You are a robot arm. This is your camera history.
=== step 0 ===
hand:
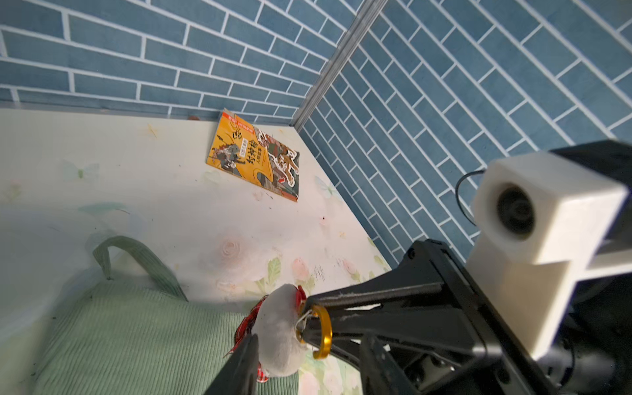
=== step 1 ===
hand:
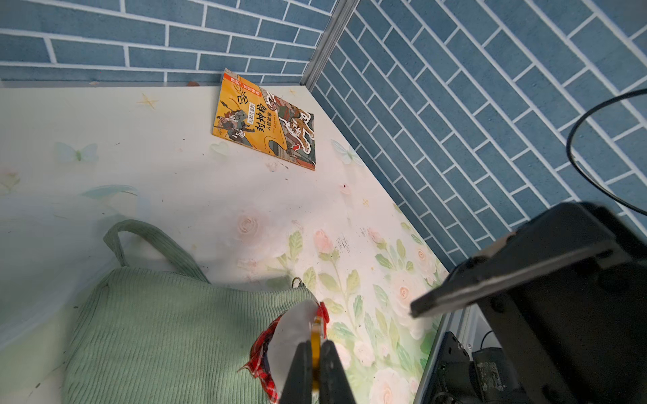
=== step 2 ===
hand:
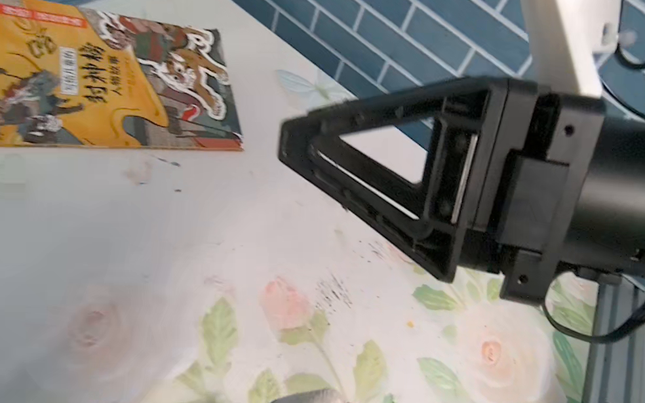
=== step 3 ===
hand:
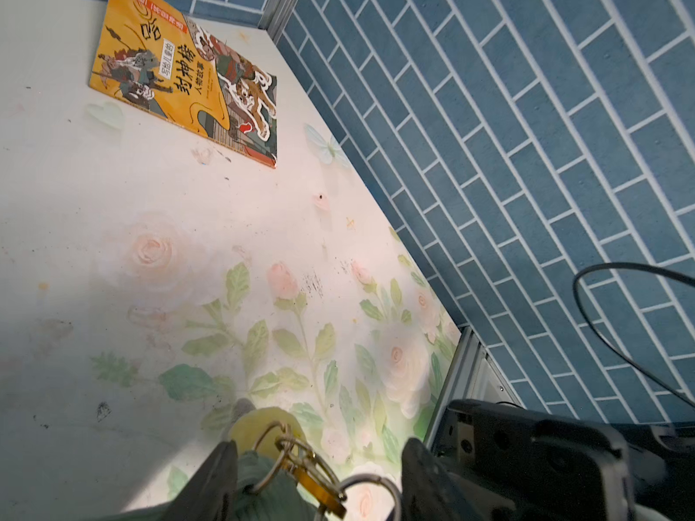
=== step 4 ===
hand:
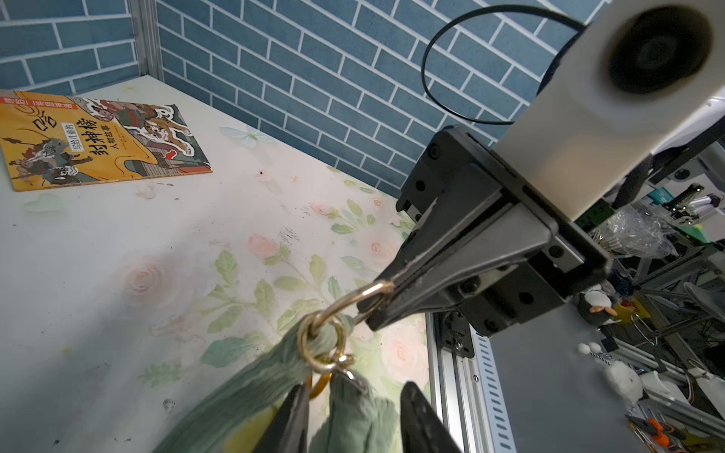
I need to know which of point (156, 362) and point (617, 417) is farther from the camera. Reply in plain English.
That's point (617, 417).
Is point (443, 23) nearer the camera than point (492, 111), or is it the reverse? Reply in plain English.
The closer one is point (443, 23).
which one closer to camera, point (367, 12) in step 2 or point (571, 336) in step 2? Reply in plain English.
The nearer one is point (571, 336) in step 2.
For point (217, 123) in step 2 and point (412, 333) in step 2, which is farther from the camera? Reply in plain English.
Point (217, 123) in step 2.
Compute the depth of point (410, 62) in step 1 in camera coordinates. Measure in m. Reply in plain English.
Around 0.544 metres.
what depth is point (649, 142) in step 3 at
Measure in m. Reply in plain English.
I'd estimate 0.433 metres.
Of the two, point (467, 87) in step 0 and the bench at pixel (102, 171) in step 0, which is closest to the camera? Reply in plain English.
The bench at pixel (102, 171) in step 0.
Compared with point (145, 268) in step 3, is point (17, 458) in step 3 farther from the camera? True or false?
false
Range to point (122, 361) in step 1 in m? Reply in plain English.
Estimated at 0.230 metres.
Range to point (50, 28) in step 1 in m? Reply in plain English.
It's roughly 0.299 metres from the lens.
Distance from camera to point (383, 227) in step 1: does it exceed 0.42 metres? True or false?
true
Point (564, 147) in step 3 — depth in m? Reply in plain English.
Its depth is about 0.474 metres.
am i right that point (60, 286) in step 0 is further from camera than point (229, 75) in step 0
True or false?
false
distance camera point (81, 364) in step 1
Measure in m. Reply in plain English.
The camera is 0.214 metres from point (81, 364) in step 1.
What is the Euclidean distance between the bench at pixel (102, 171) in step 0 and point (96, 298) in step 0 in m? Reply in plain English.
They're about 0.190 metres apart.
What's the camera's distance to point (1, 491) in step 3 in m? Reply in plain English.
The depth is 0.154 metres.
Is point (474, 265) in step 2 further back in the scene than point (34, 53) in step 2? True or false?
false
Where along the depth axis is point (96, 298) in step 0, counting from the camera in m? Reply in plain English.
Maybe 0.250 metres.
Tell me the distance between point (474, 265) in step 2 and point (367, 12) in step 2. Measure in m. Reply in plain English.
Roughly 0.508 metres.
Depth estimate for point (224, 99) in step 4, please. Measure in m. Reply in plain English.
Maybe 0.617 metres.
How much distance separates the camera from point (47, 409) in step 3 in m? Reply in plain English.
That's 0.182 metres.
